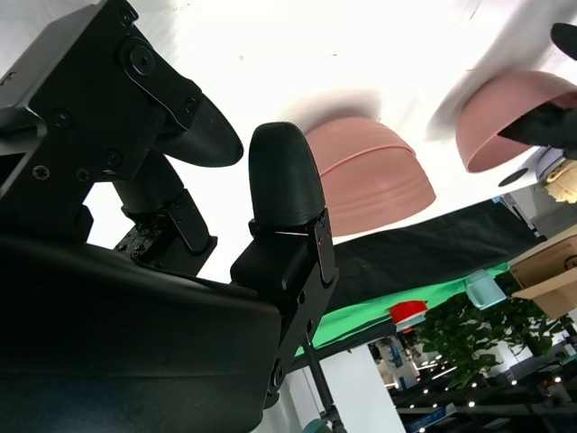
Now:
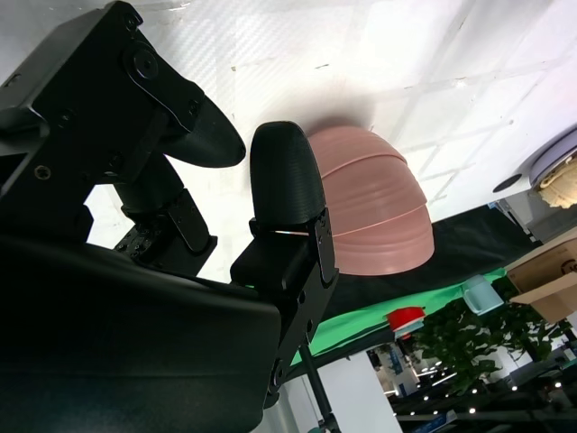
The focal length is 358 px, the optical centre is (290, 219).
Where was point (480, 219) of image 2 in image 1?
[485, 214]
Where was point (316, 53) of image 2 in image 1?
[325, 43]
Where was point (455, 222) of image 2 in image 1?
[459, 216]
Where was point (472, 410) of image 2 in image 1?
[472, 404]
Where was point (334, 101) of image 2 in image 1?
[342, 92]
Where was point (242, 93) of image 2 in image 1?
[248, 83]
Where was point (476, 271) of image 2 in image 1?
[479, 266]
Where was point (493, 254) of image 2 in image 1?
[497, 249]
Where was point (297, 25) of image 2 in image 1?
[305, 13]
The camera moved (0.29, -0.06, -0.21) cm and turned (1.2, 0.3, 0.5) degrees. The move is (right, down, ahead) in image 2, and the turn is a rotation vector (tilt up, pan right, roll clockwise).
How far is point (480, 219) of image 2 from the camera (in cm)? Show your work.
Match in image 1: (485, 214)
Lens distortion: small
Corrected for the turn = (485, 214) rotated by (-1.2, -0.3, -0.5) degrees = (483, 220)
Shift in x = 483 - 480 = 3 px, too small to triangulate
Depth by eye ≈ 93.4 cm
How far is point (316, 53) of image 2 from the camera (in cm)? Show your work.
Match in image 1: (325, 43)
Lens distortion: small
Corrected for the turn = (325, 43) rotated by (-1.2, -0.3, -0.5) degrees = (321, 52)
Shift in x = 321 - 316 = 5 px, too small to triangulate
Depth by eye ≈ 25.1 cm
